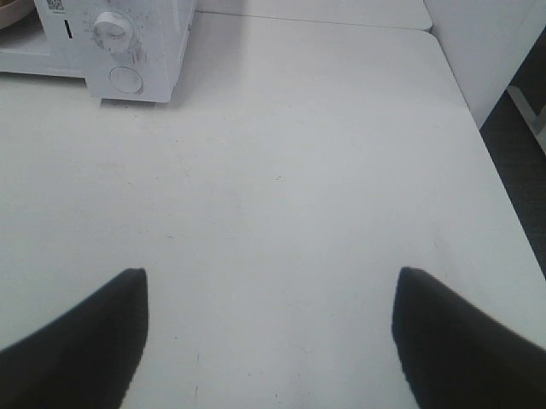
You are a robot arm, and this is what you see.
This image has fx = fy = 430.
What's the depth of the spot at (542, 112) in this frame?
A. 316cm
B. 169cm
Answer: B
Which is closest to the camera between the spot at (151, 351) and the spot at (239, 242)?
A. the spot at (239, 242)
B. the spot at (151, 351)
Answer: B
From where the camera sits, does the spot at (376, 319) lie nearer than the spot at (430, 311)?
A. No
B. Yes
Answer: A
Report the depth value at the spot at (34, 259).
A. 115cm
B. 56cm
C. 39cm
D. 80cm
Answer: C
